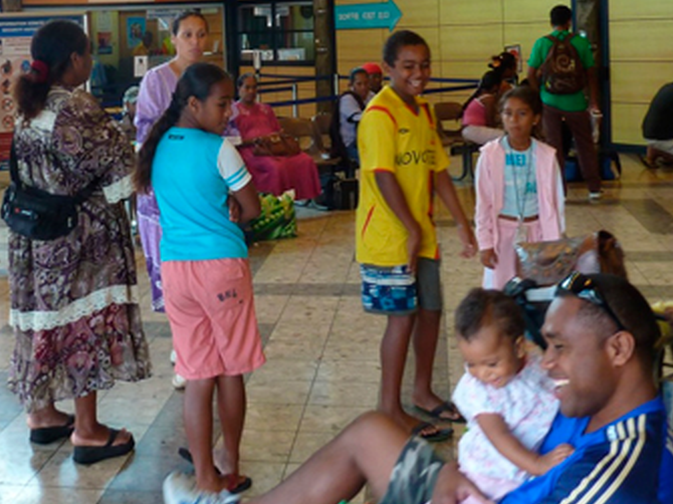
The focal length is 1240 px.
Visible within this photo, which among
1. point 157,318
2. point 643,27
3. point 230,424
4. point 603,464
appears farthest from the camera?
point 643,27

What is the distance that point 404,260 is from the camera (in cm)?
455

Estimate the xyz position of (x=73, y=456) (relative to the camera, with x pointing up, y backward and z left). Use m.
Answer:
(-0.76, -4.52, 0.97)

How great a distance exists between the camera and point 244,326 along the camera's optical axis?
3.94 m

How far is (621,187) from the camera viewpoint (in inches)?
455

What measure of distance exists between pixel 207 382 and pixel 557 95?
7.70m

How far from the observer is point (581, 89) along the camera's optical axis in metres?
11.1

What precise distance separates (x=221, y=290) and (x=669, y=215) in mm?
6609

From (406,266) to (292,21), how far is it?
1380cm

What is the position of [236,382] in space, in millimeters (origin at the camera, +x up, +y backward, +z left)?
(-424, -4024, 326)

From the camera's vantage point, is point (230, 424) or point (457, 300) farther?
point (457, 300)

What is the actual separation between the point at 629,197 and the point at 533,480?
8465 mm

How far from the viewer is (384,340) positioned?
4.71 m

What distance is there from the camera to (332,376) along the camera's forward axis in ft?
18.3

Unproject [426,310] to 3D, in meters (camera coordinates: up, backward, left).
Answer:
(-0.22, -4.74, -0.34)

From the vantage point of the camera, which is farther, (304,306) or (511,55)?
(511,55)

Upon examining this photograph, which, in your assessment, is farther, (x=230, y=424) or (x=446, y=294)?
(x=446, y=294)

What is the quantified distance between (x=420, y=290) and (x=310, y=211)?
6.05m

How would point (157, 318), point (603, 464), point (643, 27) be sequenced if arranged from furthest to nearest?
point (643, 27), point (157, 318), point (603, 464)

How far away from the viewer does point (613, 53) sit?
1426 cm

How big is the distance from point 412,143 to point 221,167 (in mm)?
948

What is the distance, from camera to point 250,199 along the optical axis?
383cm

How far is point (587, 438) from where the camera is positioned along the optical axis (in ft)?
8.77
